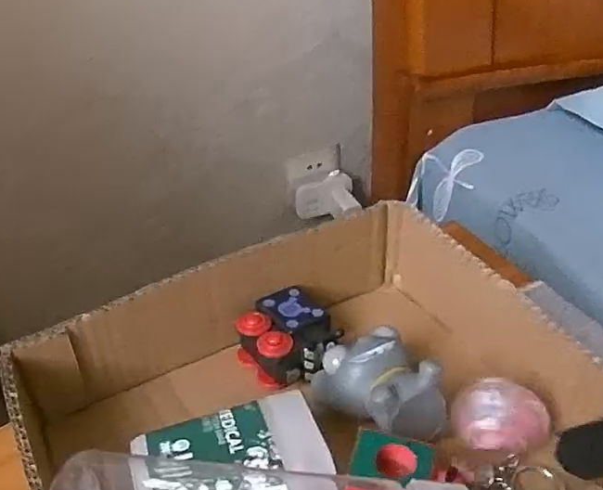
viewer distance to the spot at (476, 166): 30.8 in
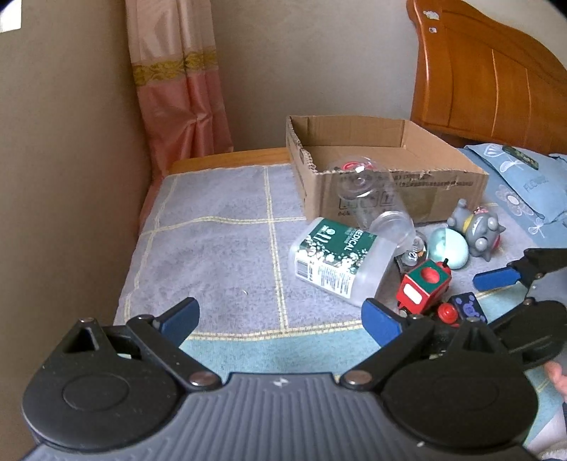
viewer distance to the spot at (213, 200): 13.4 in
